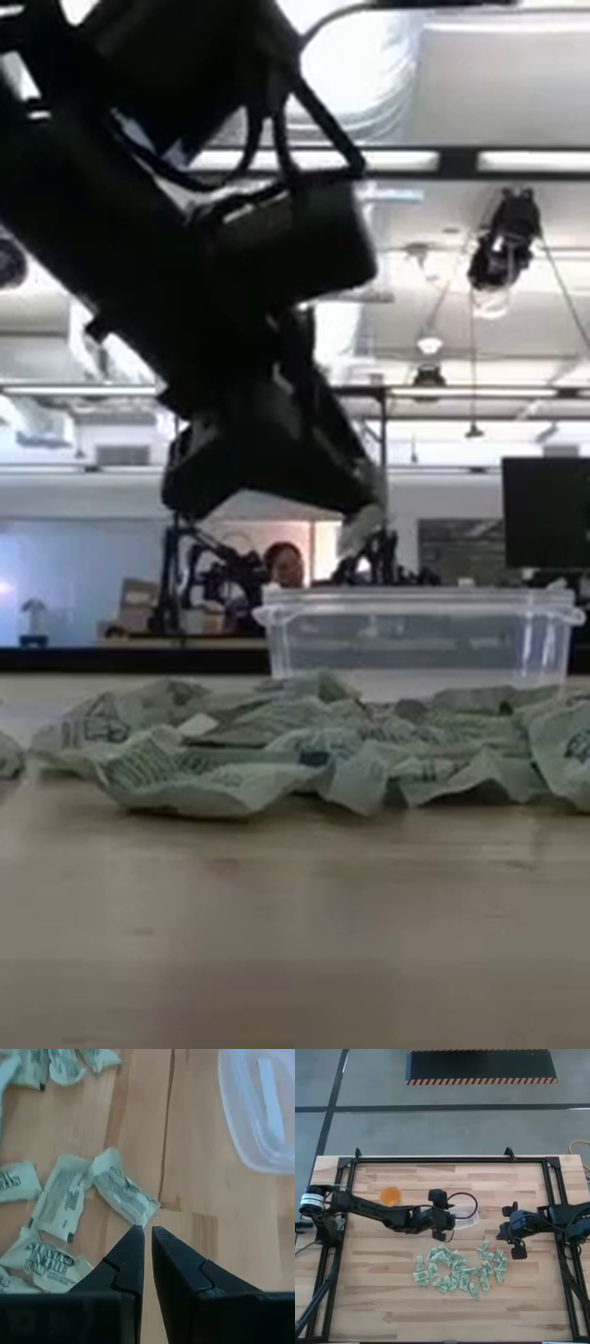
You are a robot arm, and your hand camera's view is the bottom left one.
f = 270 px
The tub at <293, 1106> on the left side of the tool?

no

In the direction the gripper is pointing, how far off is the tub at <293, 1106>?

approx. 14 centimetres

